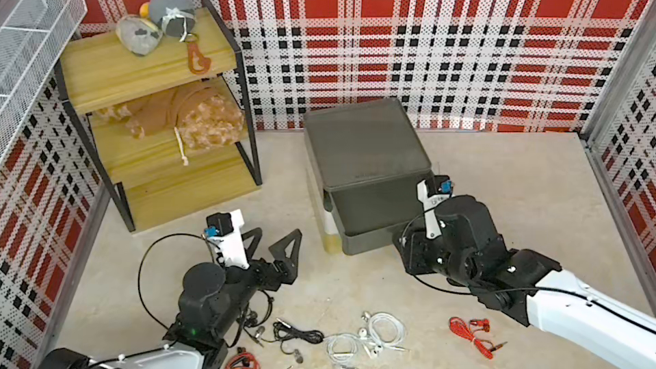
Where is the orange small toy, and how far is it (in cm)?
(198, 63), 87.4 cm
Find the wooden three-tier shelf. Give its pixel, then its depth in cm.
(167, 131), 95.5 cm
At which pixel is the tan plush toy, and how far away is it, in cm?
(200, 117), 89.8 cm
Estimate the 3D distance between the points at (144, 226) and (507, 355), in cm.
76.7
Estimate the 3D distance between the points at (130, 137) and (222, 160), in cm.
29.3
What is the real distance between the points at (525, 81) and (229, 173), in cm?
72.6
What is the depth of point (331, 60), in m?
1.13
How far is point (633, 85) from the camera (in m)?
1.12
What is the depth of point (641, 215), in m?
1.09
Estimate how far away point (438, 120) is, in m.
1.28
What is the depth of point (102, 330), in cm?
94.5
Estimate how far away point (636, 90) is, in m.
1.11
